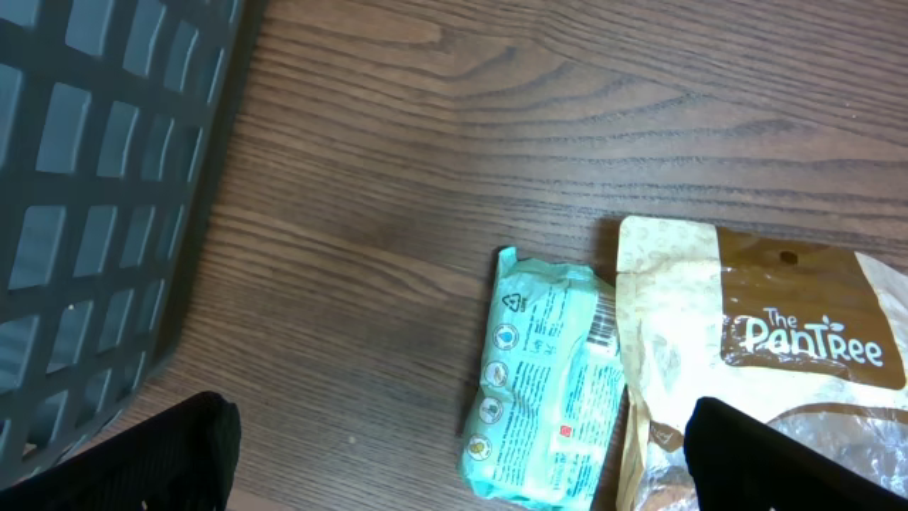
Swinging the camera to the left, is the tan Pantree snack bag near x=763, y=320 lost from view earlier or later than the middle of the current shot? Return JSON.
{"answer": "earlier"}

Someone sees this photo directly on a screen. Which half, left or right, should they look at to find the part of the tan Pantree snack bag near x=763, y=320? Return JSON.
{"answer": "right"}

